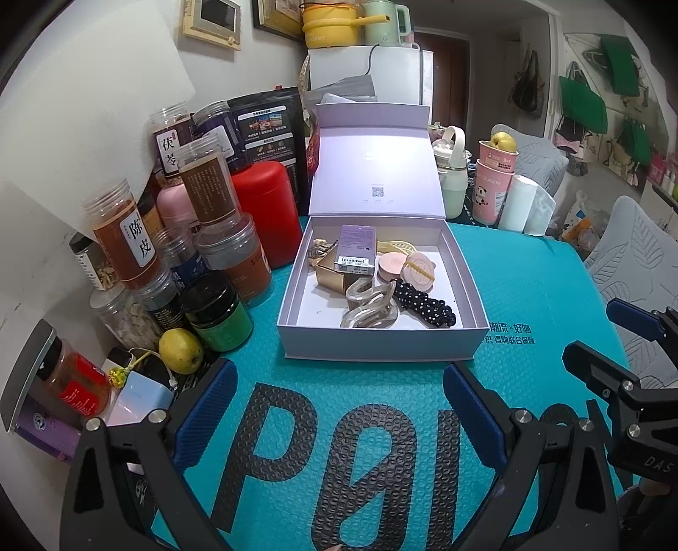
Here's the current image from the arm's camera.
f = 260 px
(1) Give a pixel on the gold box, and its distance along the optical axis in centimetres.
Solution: (x=332, y=276), 33.7 cm
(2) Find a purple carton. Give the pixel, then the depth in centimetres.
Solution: (x=355, y=248), 33.6 cm
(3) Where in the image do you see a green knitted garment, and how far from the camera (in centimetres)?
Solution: Not in frame.
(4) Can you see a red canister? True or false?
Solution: True.
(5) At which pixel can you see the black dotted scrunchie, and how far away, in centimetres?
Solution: (x=425, y=303), 30.7 cm
